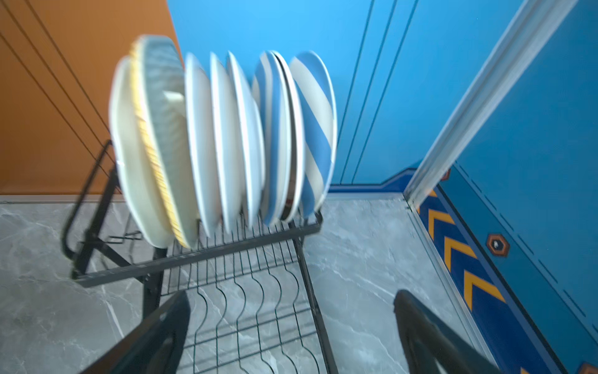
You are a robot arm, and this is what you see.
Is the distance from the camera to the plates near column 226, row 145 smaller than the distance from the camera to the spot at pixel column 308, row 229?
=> Yes
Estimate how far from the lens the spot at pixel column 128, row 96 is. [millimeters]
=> Roughly 159 mm
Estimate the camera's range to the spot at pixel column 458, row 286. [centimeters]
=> Roughly 50.4 cm
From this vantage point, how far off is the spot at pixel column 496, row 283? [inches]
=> Roughly 16.5 in
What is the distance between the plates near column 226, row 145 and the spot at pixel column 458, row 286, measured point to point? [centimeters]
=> Roughly 62.0 cm
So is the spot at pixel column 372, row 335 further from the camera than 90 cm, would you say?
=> No
